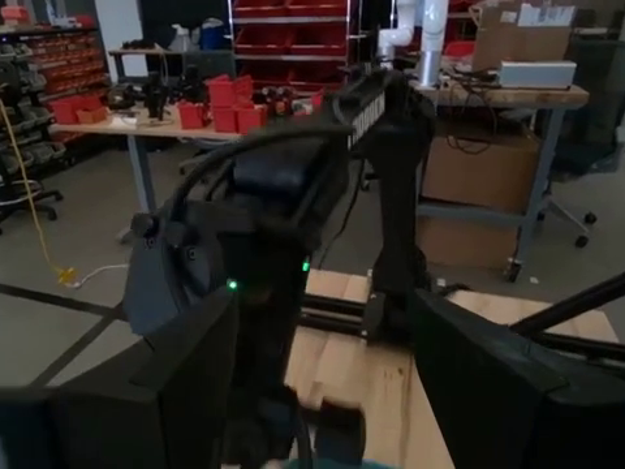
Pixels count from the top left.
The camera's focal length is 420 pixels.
Q: The point at [31, 57] closer than the point at [228, 237]? Reply YES or NO.
A: NO.
Q: How far would I have to move to get from the point at [125, 237] to the point at [255, 71] in a straight line? (Unit: meters)
A: 2.67 m.
Q: Please report the distance between the lens and the point at [97, 293]. (Unit: meters)
A: 2.32 m.
Q: Taking depth into account, what's the distance between the point at [97, 293] and the point at [535, 145]? (Unit: meters)
A: 2.51 m.
Q: Report the depth value at the point at [143, 205]. (Unit: meters)
A: 3.07 m.
